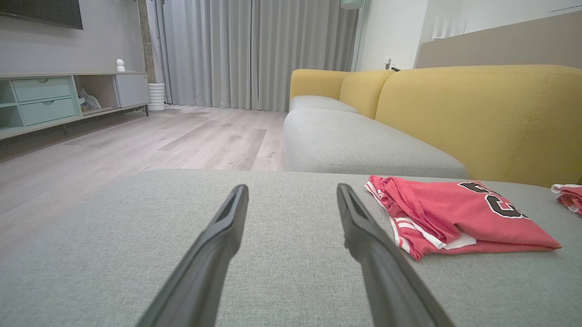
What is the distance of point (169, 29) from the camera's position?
10.403 ft

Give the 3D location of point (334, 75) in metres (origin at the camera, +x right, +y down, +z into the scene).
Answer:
(0.529, -1.174, 2.653)

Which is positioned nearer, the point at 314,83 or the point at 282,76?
the point at 314,83

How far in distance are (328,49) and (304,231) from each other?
364.9cm

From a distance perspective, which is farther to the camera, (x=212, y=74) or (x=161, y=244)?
(x=212, y=74)

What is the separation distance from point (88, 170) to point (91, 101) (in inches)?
47.38

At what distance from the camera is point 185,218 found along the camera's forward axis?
0.296 meters

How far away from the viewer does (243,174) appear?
454 mm

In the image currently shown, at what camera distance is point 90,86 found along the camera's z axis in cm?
202.6

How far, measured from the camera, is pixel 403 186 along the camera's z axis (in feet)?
1.064

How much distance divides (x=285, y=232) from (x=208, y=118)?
8.973ft

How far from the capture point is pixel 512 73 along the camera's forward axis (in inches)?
25.89

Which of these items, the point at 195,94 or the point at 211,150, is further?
the point at 195,94

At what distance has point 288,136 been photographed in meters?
1.209

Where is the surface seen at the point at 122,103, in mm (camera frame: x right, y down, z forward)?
(-1671, -688, 2144)

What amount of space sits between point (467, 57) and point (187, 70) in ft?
11.573

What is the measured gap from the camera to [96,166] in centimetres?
126.9
